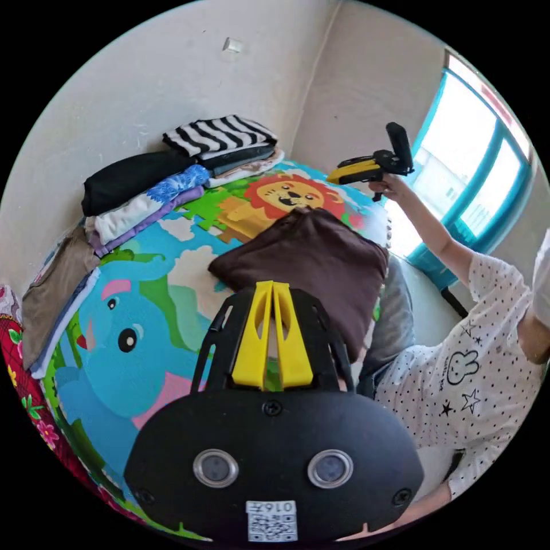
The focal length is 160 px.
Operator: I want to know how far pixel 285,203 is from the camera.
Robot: 53.6 cm
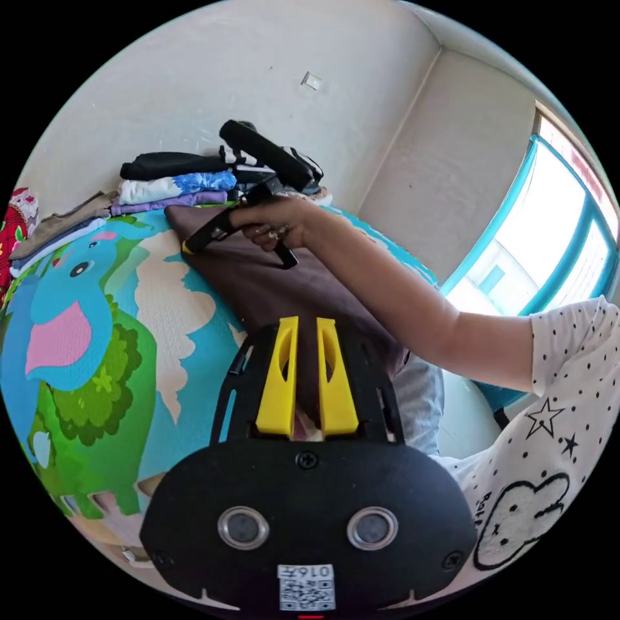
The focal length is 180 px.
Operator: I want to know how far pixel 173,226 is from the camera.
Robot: 33.1 cm
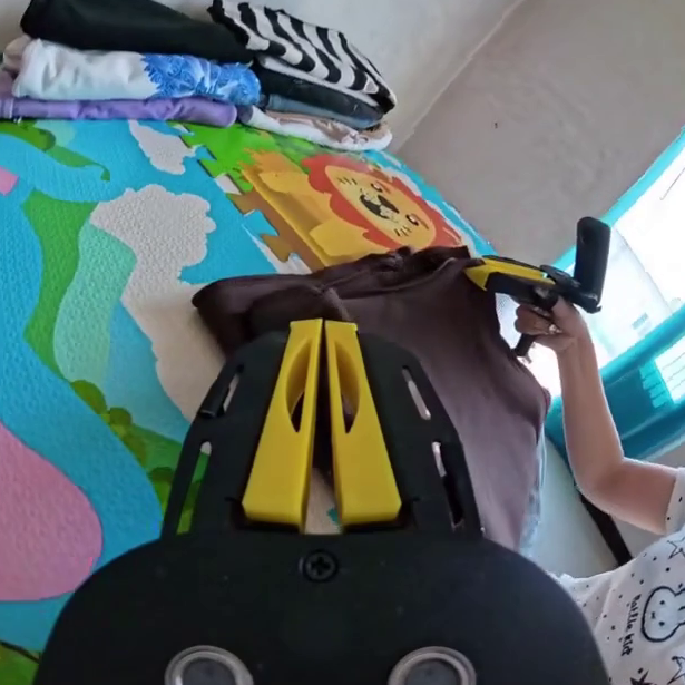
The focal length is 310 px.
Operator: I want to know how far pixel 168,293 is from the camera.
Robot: 22.9 cm
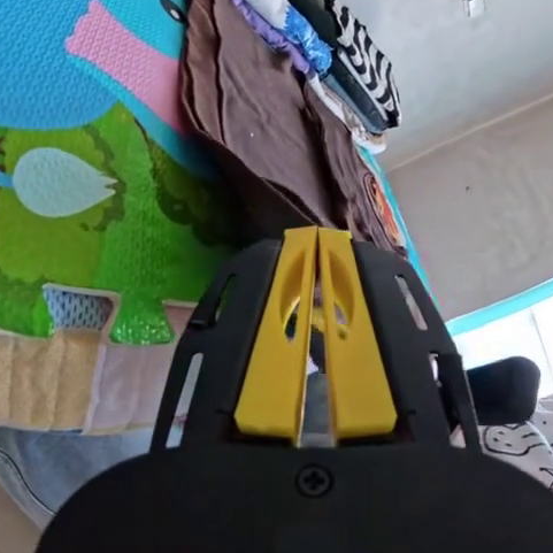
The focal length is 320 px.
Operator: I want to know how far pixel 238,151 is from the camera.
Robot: 35.0 cm
